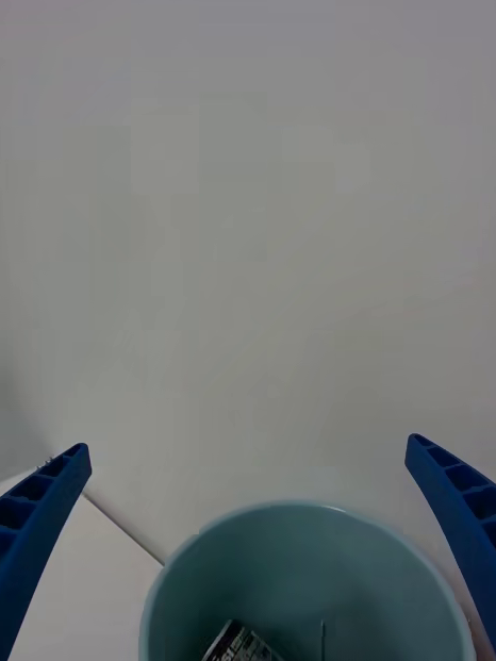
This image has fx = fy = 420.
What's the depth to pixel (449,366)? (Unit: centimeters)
Pixel (449,366) lies at roughly 22.4 centimeters from the camera.
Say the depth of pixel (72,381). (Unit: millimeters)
From the viewpoint of this photo, pixel (72,381) is 596 millimeters away.
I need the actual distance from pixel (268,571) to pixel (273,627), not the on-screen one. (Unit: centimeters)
The segment joining pixel (268,571) and pixel (273,627) has a length of 4.9 centimeters.
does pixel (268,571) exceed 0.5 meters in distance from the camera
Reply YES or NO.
NO.
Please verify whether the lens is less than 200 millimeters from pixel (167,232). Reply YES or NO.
NO.
